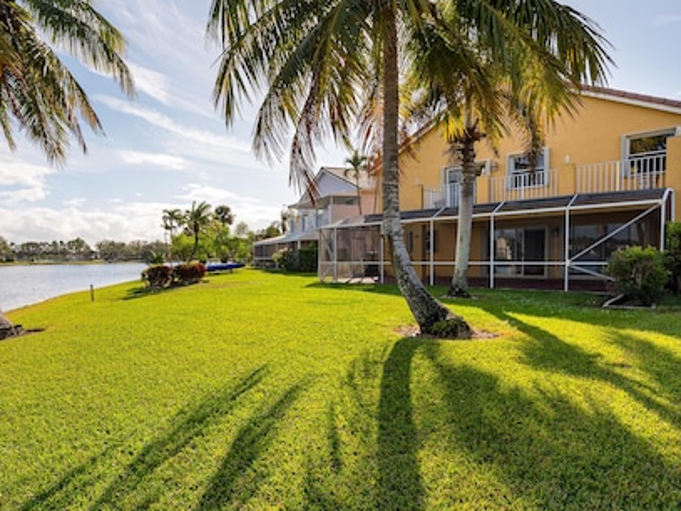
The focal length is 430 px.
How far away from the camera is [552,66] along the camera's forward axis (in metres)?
7.39

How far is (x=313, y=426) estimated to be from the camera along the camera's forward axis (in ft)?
13.6

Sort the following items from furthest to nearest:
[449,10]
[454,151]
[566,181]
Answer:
[566,181] → [454,151] → [449,10]

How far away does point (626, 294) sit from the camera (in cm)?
1122

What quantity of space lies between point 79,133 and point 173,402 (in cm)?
1012

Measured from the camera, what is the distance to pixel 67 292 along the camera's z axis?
2790 cm

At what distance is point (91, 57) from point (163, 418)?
34.3 ft

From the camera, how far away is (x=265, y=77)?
7865mm

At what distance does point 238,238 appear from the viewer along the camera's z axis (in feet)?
194

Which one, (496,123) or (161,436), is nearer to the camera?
(161,436)

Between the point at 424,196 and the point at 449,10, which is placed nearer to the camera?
the point at 449,10

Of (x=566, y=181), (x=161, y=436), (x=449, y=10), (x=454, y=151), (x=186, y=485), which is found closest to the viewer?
(x=186, y=485)

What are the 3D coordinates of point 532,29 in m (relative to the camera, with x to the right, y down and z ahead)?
(2.87, -3.46, 7.45)

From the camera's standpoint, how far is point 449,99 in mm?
9393

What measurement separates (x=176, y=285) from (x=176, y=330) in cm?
1534

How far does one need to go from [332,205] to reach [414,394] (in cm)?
2509

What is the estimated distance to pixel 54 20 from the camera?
33.2 ft

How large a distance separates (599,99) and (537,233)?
5.14m

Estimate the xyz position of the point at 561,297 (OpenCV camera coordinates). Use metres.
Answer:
(6.00, 1.23, 13.20)

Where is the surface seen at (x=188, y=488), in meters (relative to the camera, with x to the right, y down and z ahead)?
(-1.16, 1.76, 3.05)

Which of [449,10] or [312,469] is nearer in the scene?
[312,469]

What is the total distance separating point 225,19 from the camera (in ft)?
24.0

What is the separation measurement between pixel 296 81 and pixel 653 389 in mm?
6324
